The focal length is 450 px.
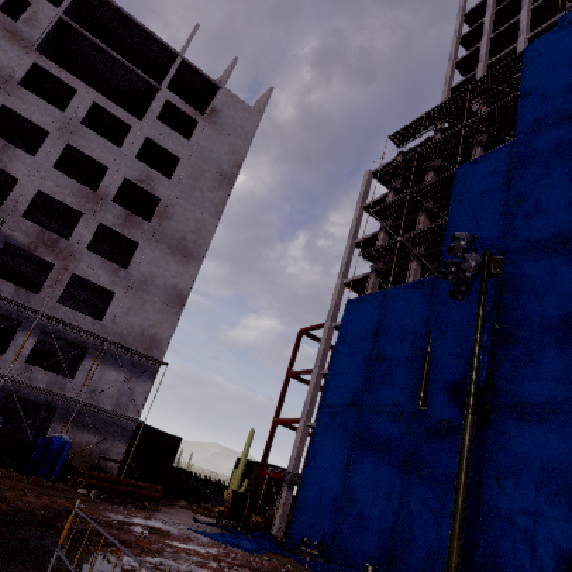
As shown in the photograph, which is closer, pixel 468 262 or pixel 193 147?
pixel 468 262

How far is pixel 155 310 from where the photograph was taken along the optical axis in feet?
105

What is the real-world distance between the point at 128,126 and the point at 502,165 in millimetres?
25918

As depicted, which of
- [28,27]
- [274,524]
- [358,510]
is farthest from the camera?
[28,27]

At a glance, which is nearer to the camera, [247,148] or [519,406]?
[519,406]

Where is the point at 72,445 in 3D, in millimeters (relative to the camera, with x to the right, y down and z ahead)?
(-12768, 9692, 27283)

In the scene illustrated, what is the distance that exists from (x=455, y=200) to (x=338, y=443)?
1622 cm

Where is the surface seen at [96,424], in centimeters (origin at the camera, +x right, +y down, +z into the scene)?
(-1174, 873, 2827)

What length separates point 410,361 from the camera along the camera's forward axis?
24.2 metres

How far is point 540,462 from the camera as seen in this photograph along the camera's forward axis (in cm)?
1631

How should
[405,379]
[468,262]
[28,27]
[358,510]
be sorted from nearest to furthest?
[468,262]
[358,510]
[405,379]
[28,27]

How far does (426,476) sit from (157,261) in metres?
22.8

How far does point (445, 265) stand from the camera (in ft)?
52.9

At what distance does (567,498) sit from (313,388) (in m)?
19.8

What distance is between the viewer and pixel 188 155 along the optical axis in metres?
36.4

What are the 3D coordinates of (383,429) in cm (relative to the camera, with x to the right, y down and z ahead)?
(524, 763, 2337)

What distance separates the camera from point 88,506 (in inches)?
719

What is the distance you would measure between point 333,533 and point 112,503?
36.6 ft

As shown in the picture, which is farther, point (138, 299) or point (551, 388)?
point (138, 299)

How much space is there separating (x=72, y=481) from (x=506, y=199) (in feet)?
88.6

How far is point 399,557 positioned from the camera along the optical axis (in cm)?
1910

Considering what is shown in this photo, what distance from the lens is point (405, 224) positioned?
34.8 metres

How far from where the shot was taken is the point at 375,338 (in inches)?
1079
